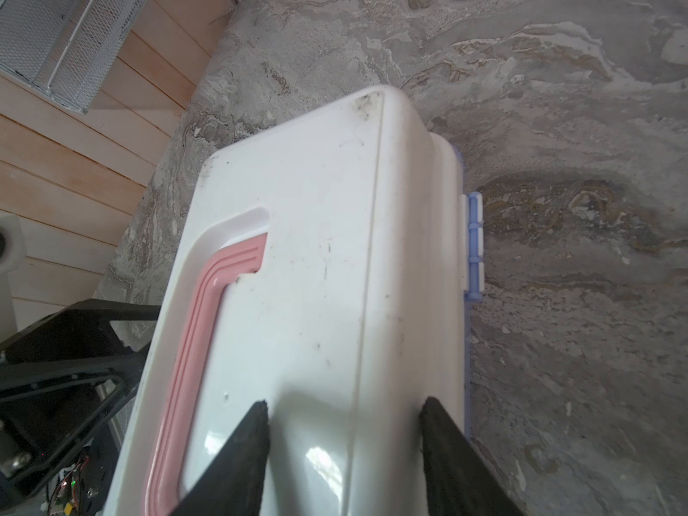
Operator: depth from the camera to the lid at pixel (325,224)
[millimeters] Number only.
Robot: 107
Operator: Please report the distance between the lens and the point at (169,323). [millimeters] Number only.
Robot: 147
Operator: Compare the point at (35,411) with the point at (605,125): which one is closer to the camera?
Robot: point at (35,411)
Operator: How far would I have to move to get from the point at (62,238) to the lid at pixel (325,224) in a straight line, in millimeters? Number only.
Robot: 718
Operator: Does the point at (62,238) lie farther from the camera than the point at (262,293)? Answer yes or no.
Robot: yes
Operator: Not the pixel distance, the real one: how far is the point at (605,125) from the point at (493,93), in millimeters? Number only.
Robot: 78
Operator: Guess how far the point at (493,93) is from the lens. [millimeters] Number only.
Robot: 228
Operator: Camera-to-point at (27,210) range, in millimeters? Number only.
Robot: 512
